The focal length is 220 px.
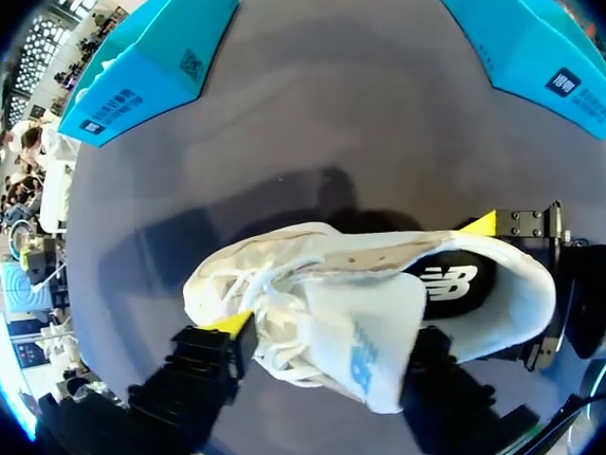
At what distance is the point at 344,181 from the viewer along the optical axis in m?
0.207

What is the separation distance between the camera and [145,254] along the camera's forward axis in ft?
0.875

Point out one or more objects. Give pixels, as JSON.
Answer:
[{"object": "tongue", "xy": [361, 328]}]

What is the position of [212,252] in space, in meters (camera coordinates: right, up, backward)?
(-0.102, -0.028, -0.236)

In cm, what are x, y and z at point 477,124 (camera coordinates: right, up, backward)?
(19.3, 11.6, -17.3)

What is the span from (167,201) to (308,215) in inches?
7.63

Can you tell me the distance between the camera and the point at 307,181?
21.5 centimetres

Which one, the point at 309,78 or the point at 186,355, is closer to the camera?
the point at 186,355

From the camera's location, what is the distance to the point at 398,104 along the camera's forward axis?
0.197 meters

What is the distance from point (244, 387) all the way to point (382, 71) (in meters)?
0.413

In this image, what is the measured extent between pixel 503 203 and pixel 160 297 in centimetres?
43.9

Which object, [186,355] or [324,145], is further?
[324,145]

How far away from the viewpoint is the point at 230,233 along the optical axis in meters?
0.232

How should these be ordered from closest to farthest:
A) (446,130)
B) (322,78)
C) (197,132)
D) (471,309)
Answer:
(471,309), (446,130), (322,78), (197,132)

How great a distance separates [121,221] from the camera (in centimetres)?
28.9

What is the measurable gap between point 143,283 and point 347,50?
1.407ft

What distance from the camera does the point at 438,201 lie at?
183mm

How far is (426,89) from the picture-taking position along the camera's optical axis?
189mm
